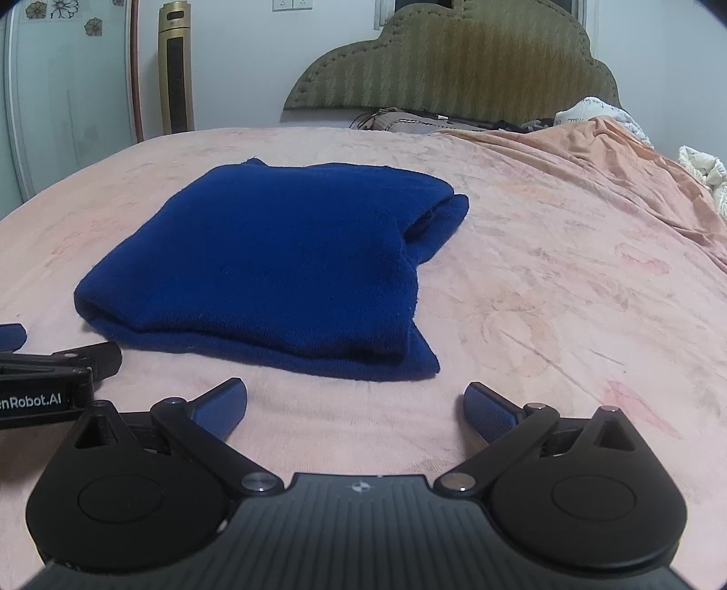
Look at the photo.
please estimate depth for the rumpled orange blanket near (636, 173)
Answer in centimeters. Reply in plain English.
Answer:
Close to 48.9 centimeters.
Can you tell me which is farther away, the surface at (332, 336) or the surface at (269, 259)? Reply in plain English.
Answer:
the surface at (269, 259)
What's the distance from my viewpoint to the surface at (236, 224) in centimeters? Reply in plain English.
Answer:
Around 20.4 centimeters.
Tell me how far into the scene the surface at (579, 192) sits, measured from the camera. Answer in centimeters. Reply in plain English.
Answer:
I'd say 42.6 centimeters.
What's the depth of the surface at (496, 408) in this frame in centimeters? Reply in plain English.
Answer:
The depth is 10.3 centimeters.
What's the camera's distance to the surface at (102, 367) in centimeters? Reply in plain English.
Answer:
Roughly 12.9 centimeters from the viewpoint.
Please tell me the depth of the surface at (227, 412) as seen from the camera. Answer in centimeters. Reply in plain English.
Answer:
It's roughly 11.4 centimeters from the lens.
